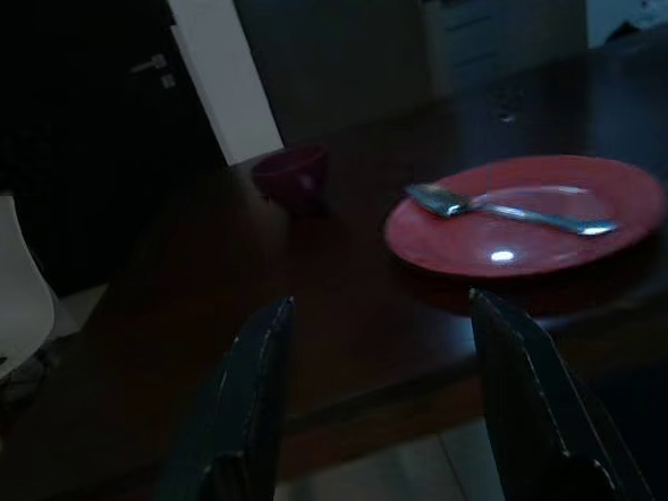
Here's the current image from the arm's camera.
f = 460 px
Q1. What's the 3D distance the point at (455, 112) to the point at (251, 329)? Give it in metres.
A1. 0.790

Q2. From the camera's viewpoint, is the point at (251, 329) closer in than the point at (559, 287)? True or false?
A2. True

Q3. From this vantage point, how far off is the point at (466, 280)? Give it in metres.
A3. 0.339

